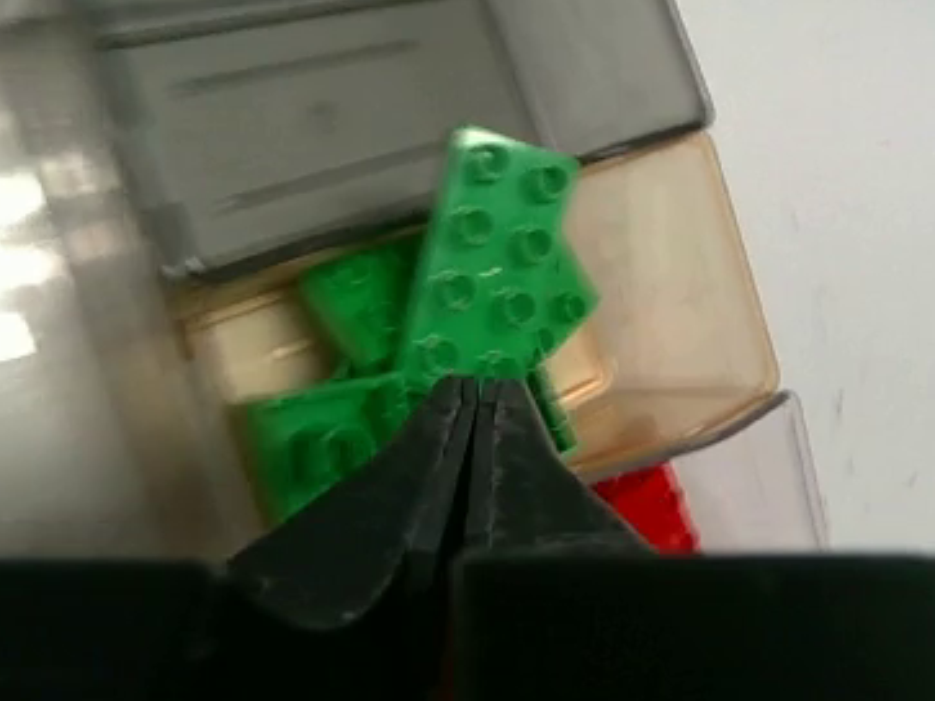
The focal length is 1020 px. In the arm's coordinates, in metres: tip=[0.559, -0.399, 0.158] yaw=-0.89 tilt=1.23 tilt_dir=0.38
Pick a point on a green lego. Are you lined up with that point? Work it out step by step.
Green lego: at (498, 289)
Where the gripper would land, going straight down: (256, 433)
Error right in the image ≈ 0.056 m
Error up in the image ≈ 0.037 m
Image right, in the arm's axes = (cos(yaw), sin(yaw)) = (cos(-0.89), sin(-0.89)) = (0.629, -0.777)
Image up, in the arm's axes = (-sin(yaw), cos(yaw)) = (0.777, 0.629)
Move = error right * image right + error up * image up = 0.056 * (0.629, -0.777) + 0.037 * (0.777, 0.629) = (0.064, -0.020) m
New position = tip + move = (0.559, -0.399) + (0.064, -0.020) = (0.623, -0.419) m
Length of the move = sqrt(0.064^2 + (-0.020)^2) = 0.067 m
Lined up (within 0.02 m)? 0.067 >= 0.02, so no
